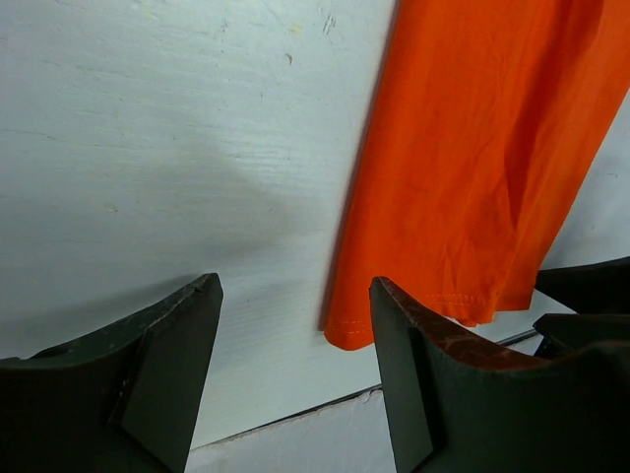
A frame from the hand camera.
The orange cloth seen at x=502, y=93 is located fifteen centimetres from the end effector's fingertips.
